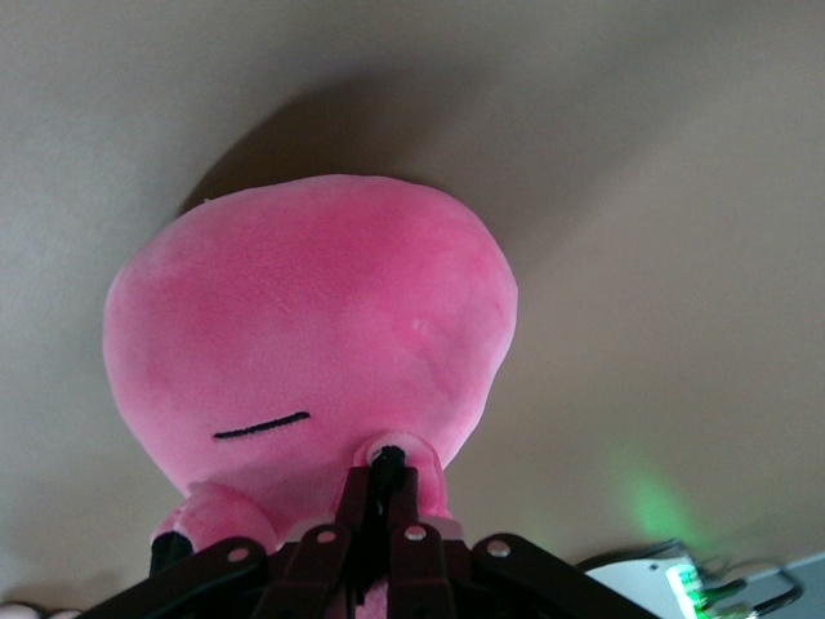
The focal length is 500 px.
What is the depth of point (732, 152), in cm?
25.8
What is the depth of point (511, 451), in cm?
41.6
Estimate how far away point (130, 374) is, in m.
0.17
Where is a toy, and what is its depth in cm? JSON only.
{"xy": [311, 323], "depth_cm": 16.4}
